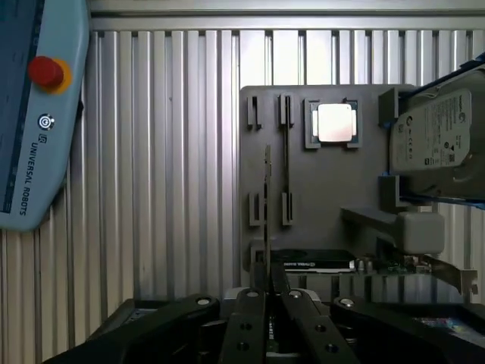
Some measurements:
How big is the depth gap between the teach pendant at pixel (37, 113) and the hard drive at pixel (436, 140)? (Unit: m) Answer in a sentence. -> With the hard drive at pixel (436, 140) set to zero depth, the teach pendant at pixel (37, 113) sits at 0.049m.
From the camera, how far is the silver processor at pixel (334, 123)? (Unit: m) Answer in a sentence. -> Relative to the camera, the silver processor at pixel (334, 123) sits at a depth of 0.332m.
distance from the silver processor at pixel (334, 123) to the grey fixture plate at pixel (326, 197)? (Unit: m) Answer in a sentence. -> From the silver processor at pixel (334, 123) to the grey fixture plate at pixel (326, 197) it is 0.085m.
